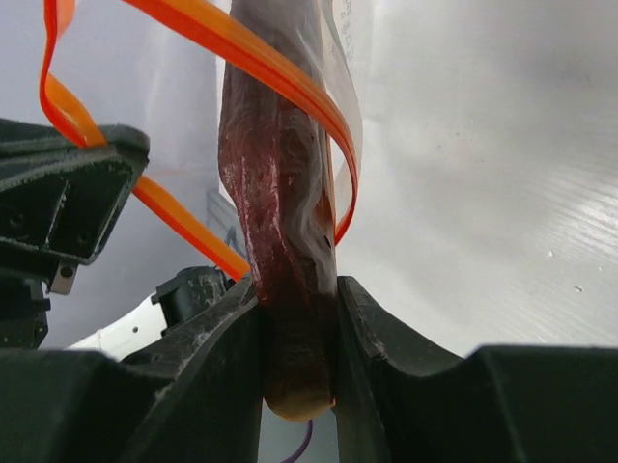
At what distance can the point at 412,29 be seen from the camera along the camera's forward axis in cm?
29.4

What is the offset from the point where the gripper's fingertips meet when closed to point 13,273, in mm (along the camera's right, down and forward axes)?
(-150, 4, 63)

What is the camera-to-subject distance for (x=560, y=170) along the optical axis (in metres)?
0.224

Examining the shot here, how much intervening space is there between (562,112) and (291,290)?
19.7 cm

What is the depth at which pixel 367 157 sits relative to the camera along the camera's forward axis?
1.190ft

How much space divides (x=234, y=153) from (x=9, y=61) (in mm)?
628

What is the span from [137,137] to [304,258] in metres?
0.111

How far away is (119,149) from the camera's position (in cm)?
16.8

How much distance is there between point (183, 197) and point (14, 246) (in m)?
0.543

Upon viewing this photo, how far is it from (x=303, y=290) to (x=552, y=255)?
0.194 metres

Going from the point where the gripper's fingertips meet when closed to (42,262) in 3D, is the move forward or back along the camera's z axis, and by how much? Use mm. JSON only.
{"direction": "forward", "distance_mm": 69}

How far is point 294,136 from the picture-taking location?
0.100 metres

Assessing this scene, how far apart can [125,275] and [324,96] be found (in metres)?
0.728

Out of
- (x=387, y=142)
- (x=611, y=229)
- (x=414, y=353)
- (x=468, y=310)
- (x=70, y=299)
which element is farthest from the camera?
(x=70, y=299)

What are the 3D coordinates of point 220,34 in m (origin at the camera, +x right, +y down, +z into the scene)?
(-0.022, -0.049, 0.103)

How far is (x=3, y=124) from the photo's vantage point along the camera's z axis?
19.0 centimetres

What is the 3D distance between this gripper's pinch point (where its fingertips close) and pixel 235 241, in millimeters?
542

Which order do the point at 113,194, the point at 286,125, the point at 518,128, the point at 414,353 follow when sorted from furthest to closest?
1. the point at 518,128
2. the point at 113,194
3. the point at 286,125
4. the point at 414,353

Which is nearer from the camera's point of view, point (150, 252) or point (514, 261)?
point (514, 261)

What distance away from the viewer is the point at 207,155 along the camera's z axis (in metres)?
0.735

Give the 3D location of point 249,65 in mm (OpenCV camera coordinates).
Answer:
(-15, -42, 103)

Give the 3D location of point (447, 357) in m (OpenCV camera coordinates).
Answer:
(0.025, 0.022, 0.074)

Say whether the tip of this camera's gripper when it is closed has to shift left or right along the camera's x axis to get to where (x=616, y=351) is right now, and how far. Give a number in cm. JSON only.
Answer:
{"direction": "right", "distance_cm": 2.8}

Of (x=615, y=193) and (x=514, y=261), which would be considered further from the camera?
(x=514, y=261)

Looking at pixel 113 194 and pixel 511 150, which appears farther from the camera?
pixel 511 150

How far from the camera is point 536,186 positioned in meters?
0.238

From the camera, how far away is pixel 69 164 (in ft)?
0.558
